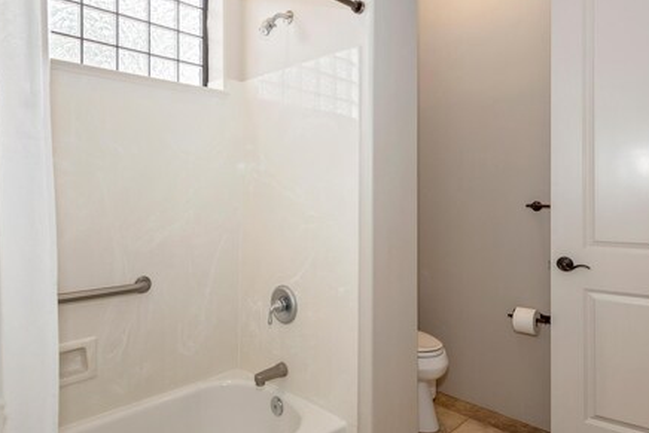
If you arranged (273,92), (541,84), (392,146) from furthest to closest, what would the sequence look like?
1. (541,84)
2. (273,92)
3. (392,146)

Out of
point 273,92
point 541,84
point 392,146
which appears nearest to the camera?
point 392,146

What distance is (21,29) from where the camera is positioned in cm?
102

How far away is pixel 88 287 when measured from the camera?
1.60 m

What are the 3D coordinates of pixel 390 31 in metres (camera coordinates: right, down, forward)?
(0.24, -0.66, 1.53)

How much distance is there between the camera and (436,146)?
8.65 feet

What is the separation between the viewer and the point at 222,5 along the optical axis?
1.94 metres

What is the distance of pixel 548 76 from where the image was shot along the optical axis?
218cm

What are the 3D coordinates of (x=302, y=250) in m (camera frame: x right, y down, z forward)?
(-0.09, 0.13, 1.76)

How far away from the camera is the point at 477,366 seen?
254 cm

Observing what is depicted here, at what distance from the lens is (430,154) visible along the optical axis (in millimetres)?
2667

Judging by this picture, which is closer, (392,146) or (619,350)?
(392,146)

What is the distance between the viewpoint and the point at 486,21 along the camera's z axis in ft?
7.78

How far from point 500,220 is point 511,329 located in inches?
22.5

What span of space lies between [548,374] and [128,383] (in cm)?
194

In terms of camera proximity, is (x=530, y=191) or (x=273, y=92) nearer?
(x=273, y=92)

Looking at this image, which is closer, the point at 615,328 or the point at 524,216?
the point at 615,328

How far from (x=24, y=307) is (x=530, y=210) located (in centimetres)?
217

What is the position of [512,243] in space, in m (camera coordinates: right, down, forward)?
(0.99, 0.13, 2.35)

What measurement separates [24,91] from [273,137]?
0.98 m

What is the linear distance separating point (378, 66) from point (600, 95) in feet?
3.33

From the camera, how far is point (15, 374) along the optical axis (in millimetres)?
1042

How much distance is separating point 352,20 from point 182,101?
77cm
